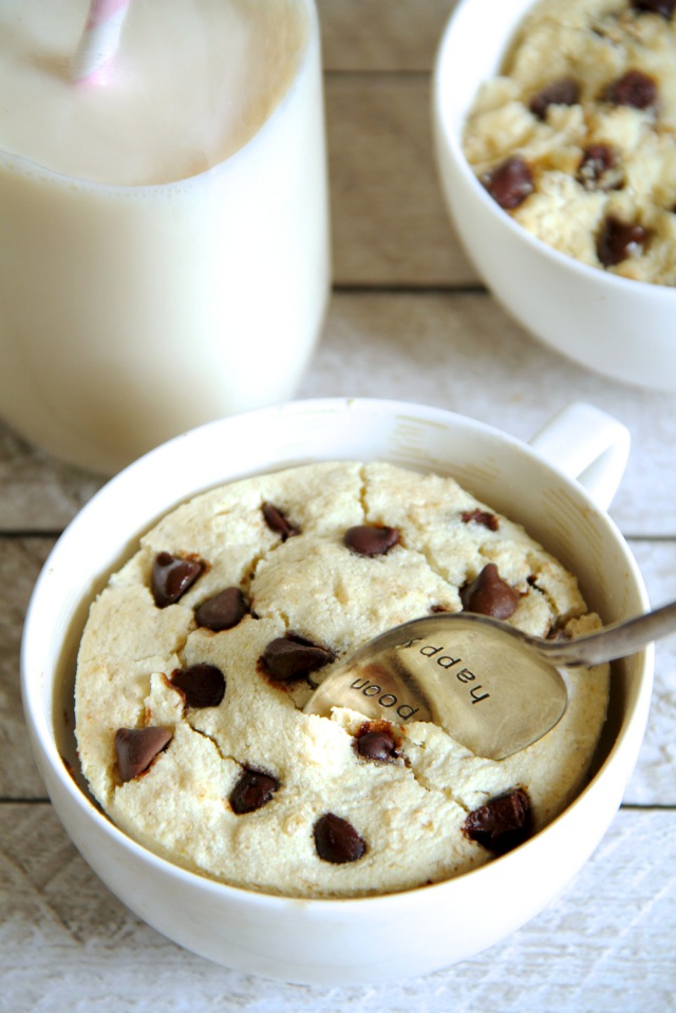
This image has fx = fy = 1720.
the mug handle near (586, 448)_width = 1.7cm
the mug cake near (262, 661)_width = 9.2cm
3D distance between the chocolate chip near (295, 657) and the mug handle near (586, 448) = 6.9cm
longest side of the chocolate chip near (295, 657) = 1.2cm
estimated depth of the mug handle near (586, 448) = 31.8cm
